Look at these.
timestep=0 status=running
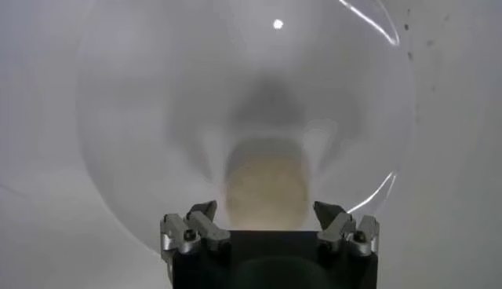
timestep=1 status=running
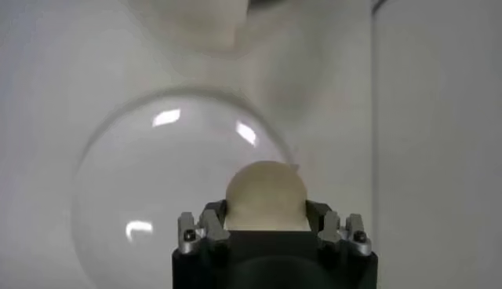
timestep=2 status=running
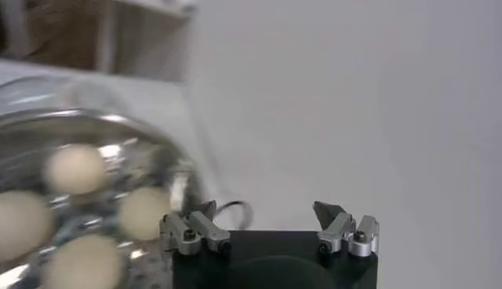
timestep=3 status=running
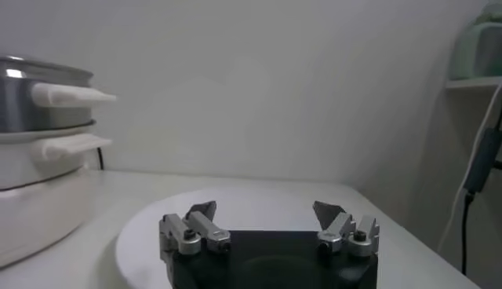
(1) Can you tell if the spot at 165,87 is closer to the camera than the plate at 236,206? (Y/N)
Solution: N
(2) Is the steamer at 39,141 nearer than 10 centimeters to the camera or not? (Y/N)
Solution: N
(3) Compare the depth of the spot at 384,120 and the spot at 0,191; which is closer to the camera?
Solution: The spot at 0,191
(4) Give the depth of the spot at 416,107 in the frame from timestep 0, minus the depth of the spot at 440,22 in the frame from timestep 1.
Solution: -8.0 centimeters
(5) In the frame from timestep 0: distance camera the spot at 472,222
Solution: Approximately 27.8 centimeters
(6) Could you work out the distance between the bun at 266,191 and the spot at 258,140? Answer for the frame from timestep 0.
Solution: Approximately 5.0 centimeters
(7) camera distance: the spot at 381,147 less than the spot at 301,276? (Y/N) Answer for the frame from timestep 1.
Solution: N
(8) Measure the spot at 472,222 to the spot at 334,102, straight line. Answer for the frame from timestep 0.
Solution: Approximately 20.5 centimeters
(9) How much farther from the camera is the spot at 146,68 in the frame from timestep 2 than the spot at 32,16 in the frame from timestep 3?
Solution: 40.2 centimeters
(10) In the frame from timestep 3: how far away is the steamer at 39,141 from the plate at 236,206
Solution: Approximately 28.9 centimeters
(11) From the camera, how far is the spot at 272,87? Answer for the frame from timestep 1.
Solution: Approximately 47.0 centimeters
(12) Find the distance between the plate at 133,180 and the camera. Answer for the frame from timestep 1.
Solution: Approximately 39.6 centimeters
